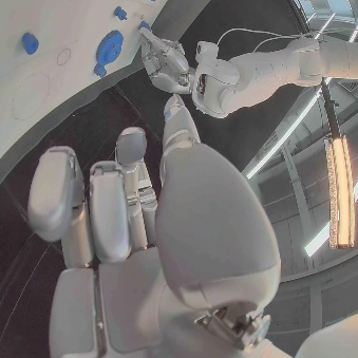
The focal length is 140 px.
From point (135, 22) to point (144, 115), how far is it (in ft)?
2.137

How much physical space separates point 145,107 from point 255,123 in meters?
0.979

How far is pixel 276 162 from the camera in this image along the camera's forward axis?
2601mm

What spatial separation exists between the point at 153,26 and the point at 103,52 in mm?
195

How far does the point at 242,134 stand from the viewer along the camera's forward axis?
1.192m

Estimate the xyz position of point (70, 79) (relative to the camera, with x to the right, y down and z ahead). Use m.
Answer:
(-0.180, -0.128, 0.168)

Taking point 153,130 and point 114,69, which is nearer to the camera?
point 114,69

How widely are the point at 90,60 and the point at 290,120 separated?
355.1 centimetres

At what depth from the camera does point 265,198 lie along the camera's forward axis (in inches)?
105.37

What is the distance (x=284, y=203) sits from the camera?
2.457m

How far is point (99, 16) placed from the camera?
0.123m

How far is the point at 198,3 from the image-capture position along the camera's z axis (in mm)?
369

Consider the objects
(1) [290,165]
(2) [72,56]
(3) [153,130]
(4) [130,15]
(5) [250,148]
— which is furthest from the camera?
(1) [290,165]

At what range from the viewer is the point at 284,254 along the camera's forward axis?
7.209 feet

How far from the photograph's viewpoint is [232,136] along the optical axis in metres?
1.193

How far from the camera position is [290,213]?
2348 mm

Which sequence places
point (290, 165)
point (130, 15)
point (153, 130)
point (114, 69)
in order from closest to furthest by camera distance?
point (130, 15) → point (114, 69) → point (153, 130) → point (290, 165)

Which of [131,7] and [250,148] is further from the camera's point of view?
[250,148]

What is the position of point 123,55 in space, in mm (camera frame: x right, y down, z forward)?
(-134, -241, 278)

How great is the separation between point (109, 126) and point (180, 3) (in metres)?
0.615

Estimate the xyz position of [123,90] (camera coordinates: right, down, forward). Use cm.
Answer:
(-32.9, -42.2, 74.2)

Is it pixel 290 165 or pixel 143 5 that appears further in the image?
pixel 290 165

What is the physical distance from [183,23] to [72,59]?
1.705ft
